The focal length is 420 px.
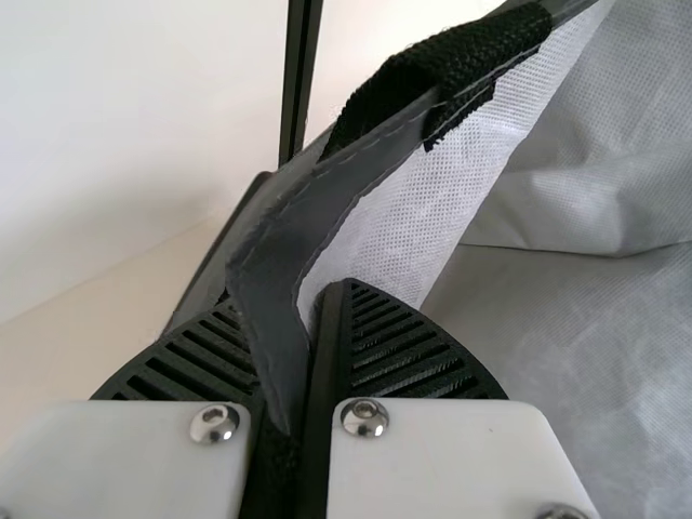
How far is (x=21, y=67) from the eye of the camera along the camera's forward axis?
0.915 feet

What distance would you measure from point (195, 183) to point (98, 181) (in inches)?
4.19

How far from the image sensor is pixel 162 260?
1.617ft

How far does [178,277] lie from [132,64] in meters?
0.238

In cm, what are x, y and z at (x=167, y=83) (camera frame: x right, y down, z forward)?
(-15.4, -14.6, 36.0)

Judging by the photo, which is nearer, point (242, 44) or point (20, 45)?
point (20, 45)

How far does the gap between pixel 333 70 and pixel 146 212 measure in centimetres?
26.5

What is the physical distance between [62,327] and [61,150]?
7.71 inches

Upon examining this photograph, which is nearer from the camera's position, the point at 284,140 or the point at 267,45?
the point at 267,45

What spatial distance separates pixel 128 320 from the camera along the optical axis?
17.69 inches

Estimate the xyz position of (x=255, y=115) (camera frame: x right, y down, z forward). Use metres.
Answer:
(-0.099, -0.151, 0.461)

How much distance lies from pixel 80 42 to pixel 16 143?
9.1cm

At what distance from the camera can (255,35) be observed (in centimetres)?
38.5

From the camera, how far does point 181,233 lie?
0.516 meters

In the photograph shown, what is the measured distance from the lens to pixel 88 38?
0.293 metres

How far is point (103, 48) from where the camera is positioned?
30.4cm

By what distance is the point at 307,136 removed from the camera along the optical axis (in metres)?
0.551

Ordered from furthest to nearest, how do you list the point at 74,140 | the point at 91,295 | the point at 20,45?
the point at 91,295 → the point at 74,140 → the point at 20,45

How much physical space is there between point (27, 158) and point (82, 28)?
0.365 feet

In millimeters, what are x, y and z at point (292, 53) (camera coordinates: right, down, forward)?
(-55, -204, 429)

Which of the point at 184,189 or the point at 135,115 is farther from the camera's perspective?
the point at 184,189

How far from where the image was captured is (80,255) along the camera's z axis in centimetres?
43.4

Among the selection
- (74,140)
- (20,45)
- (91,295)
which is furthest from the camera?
(91,295)
